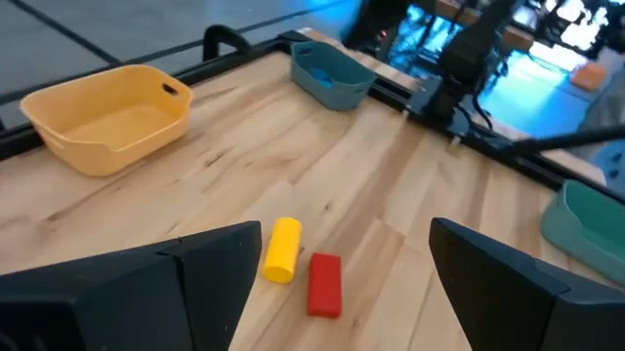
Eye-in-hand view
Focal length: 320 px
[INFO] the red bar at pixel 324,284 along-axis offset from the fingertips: 15.7 centimeters
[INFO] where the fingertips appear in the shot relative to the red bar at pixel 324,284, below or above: above
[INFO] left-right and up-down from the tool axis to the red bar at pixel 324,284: left 0.2 centimeters, down 14.6 centimeters
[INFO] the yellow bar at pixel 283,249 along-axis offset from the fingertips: 17.1 centimeters
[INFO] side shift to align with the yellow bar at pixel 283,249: left 4.2 centimeters
